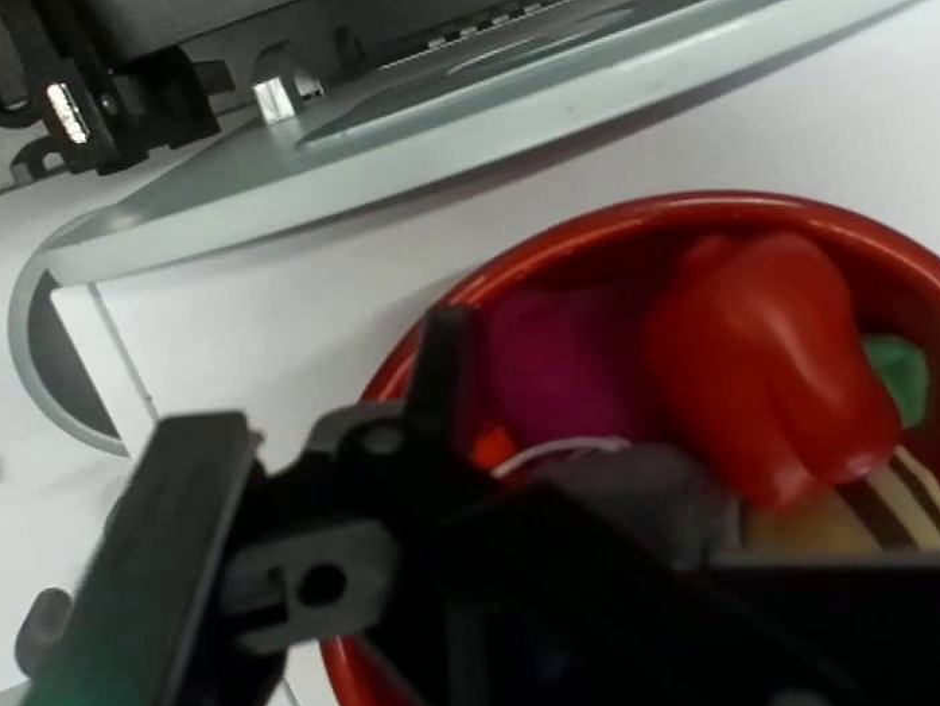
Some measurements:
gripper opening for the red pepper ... 1.5 inches
